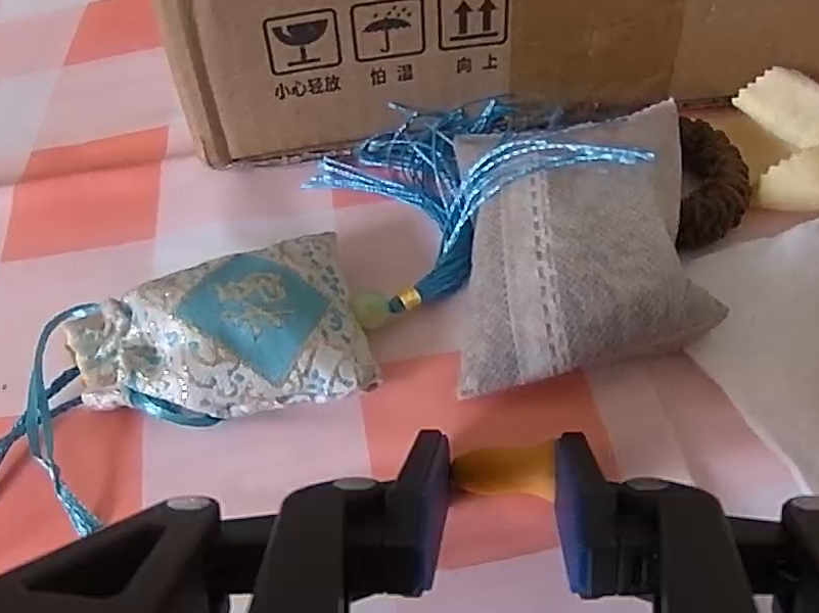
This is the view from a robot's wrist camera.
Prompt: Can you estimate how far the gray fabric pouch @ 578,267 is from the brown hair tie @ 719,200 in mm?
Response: 58mm

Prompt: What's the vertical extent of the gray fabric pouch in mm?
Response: 29mm

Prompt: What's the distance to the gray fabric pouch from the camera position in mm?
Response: 176mm

